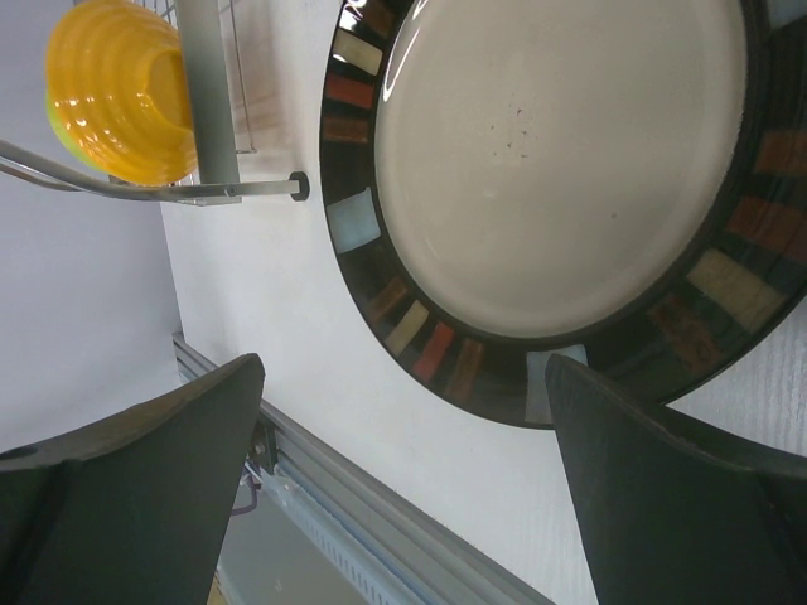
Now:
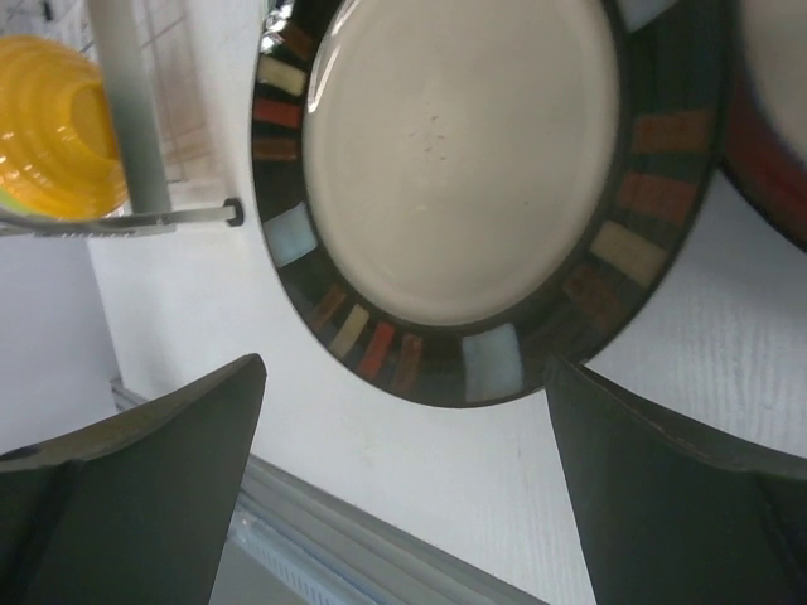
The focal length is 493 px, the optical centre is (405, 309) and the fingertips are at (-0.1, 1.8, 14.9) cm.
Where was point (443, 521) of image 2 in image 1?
[482, 522]
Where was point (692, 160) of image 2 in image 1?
out of view
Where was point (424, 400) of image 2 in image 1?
[479, 411]
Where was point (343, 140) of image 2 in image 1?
[417, 126]
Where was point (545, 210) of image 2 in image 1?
[636, 225]
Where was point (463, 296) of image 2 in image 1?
[532, 307]
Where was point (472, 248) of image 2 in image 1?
[547, 257]
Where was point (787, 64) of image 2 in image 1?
out of view
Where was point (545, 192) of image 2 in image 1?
[638, 204]
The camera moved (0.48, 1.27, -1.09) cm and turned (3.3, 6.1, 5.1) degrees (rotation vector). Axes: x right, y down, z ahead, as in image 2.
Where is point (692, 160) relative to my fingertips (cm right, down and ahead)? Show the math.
Same point in image 1: out of view, so can't triangulate
Depth ≈ 13.3 cm
Right of the camera ≈ 7.9 cm
Down from the camera ≈ -4.1 cm
From the fingertips = (right, down, depth) - fingertips = (7.9, -4.1, 13.3) - (-0.1, 1.8, 14.9) = (8.0, -5.9, -1.6) cm
Between the fingers? no
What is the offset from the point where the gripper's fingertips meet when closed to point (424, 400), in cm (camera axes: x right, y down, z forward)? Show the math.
Same point in image 1: (479, 411)
Lens distortion: small
Without the rotation = (479, 411) rotated by (-3.3, -6.1, -5.1) degrees = (437, 435)
Parallax in y = 435 - 400 = 35 px
Pixels from centre = 435 - 309 = 126 px
Depth = (focal length * move down - pixels from centre * move ahead) / parallax = (493 * 1.27 - 126 * (-1.09)) / 35 = (626.11 - (-137.34)) / 35 = 763.45 / 35 = 21.8 cm
Right of the camera = (x - centre x) * depth / focal length = (424 - 405) * 21.8 / 493 = 0.8 cm
Down from the camera = (y - centre y) * depth / focal length = (400 - 309) * 21.8 / 493 = 4.0 cm
From the fingertips = (right, down, depth) - fingertips = (0.8, 4.0, 21.8) - (-0.1, 1.8, 14.9) = (0.9, 2.2, 6.9) cm
Between the fingers? no
